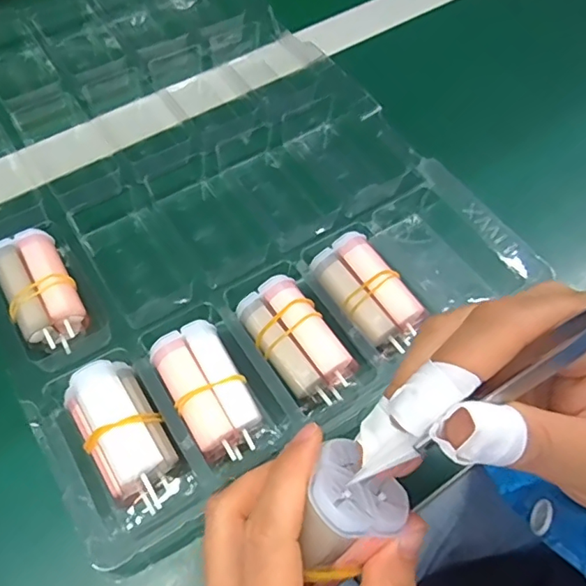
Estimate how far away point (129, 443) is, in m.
0.235
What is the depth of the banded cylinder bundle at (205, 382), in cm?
26.3
